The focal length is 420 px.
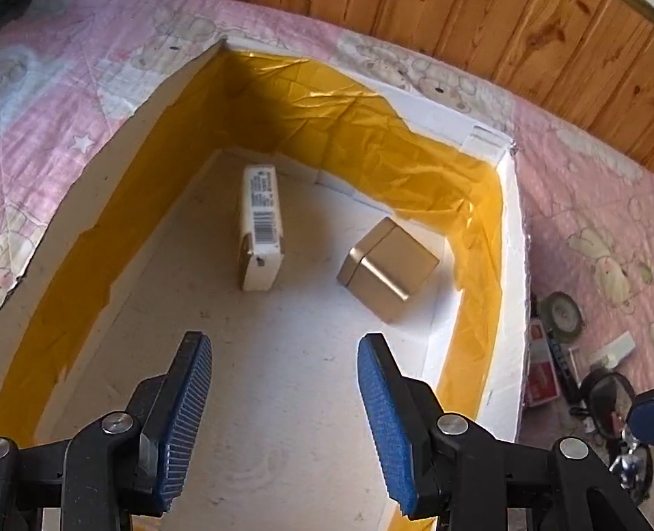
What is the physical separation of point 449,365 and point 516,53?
449 mm

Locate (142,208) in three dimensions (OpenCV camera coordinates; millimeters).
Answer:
(-120, -36, 255)

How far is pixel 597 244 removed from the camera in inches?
16.07

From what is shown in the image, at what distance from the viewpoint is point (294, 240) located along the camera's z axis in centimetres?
32.8

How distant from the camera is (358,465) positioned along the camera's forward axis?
25.4cm

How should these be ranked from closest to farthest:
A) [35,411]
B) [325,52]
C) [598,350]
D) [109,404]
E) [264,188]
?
[35,411], [109,404], [264,188], [598,350], [325,52]

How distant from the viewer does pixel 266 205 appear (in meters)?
0.274

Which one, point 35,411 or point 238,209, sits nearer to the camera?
point 35,411

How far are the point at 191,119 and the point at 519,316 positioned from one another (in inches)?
9.60

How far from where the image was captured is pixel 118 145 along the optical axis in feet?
0.657

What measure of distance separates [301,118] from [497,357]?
21.6 centimetres

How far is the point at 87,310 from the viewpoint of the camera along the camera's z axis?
223mm

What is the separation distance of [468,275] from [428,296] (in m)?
0.048

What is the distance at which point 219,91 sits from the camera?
291mm

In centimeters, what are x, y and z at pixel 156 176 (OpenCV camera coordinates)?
(-11.2, -5.8, 25.8)

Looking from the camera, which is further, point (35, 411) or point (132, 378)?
point (132, 378)

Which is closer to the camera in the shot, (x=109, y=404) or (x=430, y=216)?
(x=109, y=404)

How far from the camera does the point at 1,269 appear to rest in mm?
254

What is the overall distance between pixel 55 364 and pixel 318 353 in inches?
6.72

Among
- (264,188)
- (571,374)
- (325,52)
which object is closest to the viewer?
(264,188)

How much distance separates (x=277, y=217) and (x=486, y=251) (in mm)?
141

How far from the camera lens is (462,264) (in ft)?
1.005

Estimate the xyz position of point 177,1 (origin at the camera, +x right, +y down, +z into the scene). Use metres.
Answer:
(-0.192, -0.350, 0.454)
